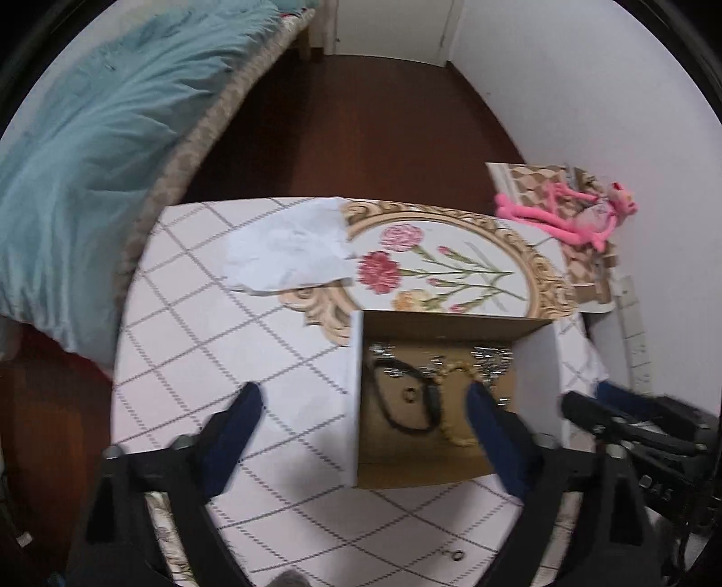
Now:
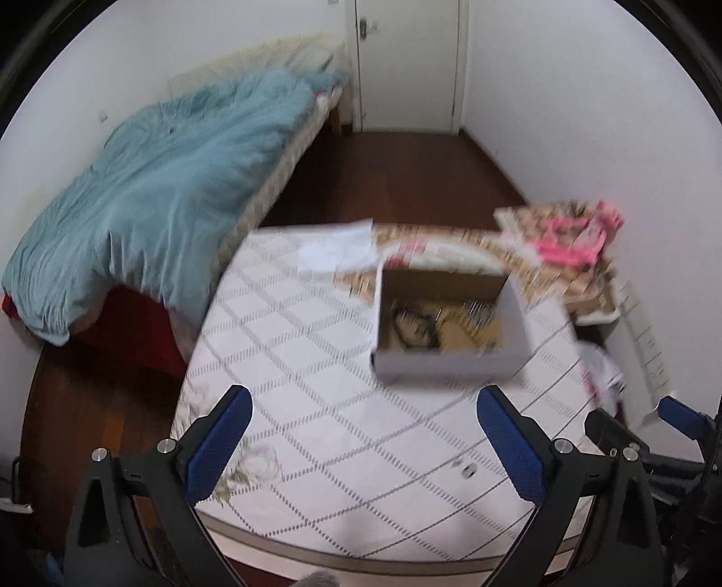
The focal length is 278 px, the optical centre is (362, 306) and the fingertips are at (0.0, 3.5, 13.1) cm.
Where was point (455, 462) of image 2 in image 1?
[443, 551]
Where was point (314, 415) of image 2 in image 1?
[274, 511]
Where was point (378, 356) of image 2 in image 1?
[359, 480]
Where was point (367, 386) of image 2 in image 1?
[340, 475]
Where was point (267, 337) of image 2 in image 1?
[197, 402]
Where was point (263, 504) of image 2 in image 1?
out of view
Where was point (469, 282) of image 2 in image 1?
[483, 324]
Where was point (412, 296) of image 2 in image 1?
[402, 338]
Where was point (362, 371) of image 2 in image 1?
[333, 453]
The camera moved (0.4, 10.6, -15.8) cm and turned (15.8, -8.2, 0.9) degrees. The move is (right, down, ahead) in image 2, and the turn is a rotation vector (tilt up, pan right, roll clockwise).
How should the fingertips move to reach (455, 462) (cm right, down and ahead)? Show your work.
Match in image 1: (443, 551)
Lens distortion: too large to triangulate
Depth by eye ≈ 25.9 cm
Right of the camera ≈ 10.2 cm
Down from the camera ≈ 17.2 cm
Offset = (right, down, depth) - fingertips = (10.2, 17.2, 25.9) - (0.0, 3.5, 13.1) = (10.2, 13.7, 12.8) cm
Is that point where the fingertips would close? no
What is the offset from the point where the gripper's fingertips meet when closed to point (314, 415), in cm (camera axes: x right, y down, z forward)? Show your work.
Match in image 1: (274, 511)
Lens distortion: too large to triangulate
Depth by eye ≈ 30.1 cm
Right of the camera ≈ -5.6 cm
Down from the camera ≈ 12.5 cm
Offset = (right, down, depth) - fingertips = (-5.6, 12.5, 30.1) - (0.0, 3.5, 13.1) = (-5.6, 9.0, 17.0) cm
Is that point where the fingertips would close? no
